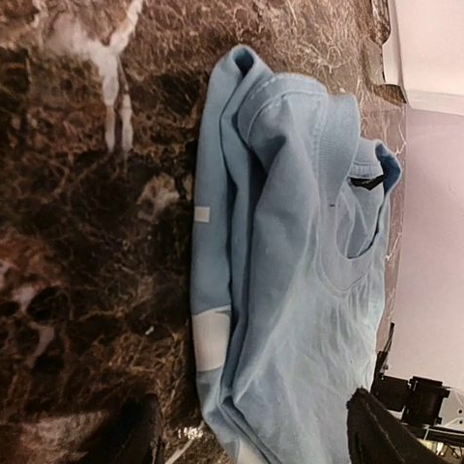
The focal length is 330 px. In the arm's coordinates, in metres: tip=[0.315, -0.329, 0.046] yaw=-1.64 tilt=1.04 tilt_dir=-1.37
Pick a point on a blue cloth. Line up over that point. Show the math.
Blue cloth: pixel (290, 239)
Where the gripper would land: (199, 386)
Error right in the picture: about 0.020 m
Error up in the picture: about 0.050 m
Picture right, in the arm's axes = (cos(yaw), sin(yaw)) = (cos(-1.64), sin(-1.64)) = (-0.069, -0.998)
Picture up, in the arm's axes = (-sin(yaw), cos(yaw)) = (0.998, -0.069)
Move = error right * picture right + error up * picture up = 0.020 * (-0.069, -0.998) + 0.050 * (0.998, -0.069) = (0.049, -0.023) m
Goal = tip + move = (0.315, -0.329) + (0.049, -0.023) = (0.364, -0.352) m
Length of the move = sqrt(0.049^2 + (-0.023)^2) = 0.054 m
Lined up before the move (within 0.02 m)? 0.054 >= 0.02, so no
